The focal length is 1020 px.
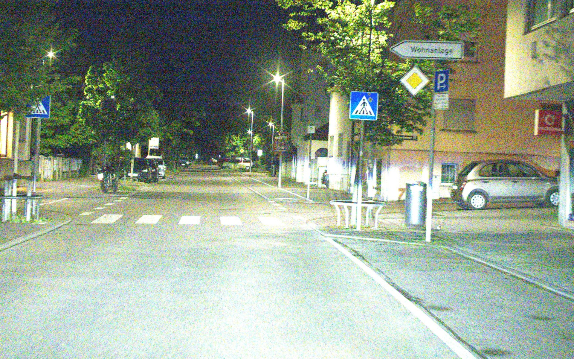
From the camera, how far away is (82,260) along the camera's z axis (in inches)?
592

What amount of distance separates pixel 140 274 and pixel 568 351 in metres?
6.58

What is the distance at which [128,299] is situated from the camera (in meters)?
11.1

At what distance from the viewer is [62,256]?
1559 cm

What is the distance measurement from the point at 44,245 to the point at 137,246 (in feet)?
5.14

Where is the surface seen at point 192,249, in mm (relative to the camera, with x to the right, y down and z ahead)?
(-1550, 1233, 17173)

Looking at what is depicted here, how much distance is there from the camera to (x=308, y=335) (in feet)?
29.6

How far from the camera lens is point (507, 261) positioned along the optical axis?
15.9 meters

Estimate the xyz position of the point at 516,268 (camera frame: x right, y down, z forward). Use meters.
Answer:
(3.37, 1.35, 14.93)

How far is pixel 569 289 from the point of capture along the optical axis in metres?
12.5

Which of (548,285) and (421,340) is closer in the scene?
(421,340)

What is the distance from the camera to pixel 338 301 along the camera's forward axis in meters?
11.2

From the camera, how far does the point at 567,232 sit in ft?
73.8

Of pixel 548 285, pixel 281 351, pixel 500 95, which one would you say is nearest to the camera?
pixel 281 351

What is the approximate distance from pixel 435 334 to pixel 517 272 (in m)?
5.52

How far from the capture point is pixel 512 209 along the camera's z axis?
3069cm

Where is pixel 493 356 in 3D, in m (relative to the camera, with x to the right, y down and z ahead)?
(1.66, 1.43, 8.13)

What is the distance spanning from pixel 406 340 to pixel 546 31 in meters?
14.6

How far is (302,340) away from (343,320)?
4.08ft

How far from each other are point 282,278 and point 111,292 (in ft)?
8.42

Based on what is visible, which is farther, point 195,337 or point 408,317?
point 408,317

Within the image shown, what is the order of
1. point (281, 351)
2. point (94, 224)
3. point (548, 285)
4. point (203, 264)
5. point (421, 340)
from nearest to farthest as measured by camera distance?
point (281, 351)
point (421, 340)
point (548, 285)
point (203, 264)
point (94, 224)

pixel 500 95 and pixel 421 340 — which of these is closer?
pixel 421 340
